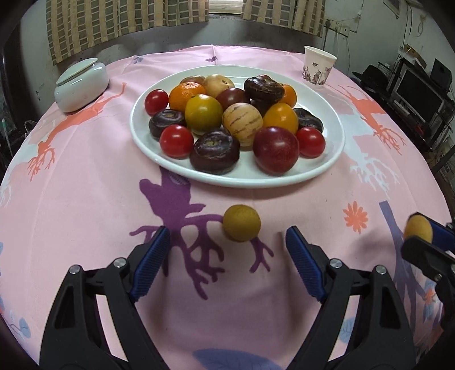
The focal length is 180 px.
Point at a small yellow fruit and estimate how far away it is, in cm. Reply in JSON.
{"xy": [241, 219], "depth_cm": 11.3}
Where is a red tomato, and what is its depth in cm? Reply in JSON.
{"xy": [176, 139], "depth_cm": 14.2}
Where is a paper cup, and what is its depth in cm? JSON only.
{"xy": [318, 63], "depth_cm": 25.2}
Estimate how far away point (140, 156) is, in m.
0.16
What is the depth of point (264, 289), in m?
0.10
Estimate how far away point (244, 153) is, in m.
0.17
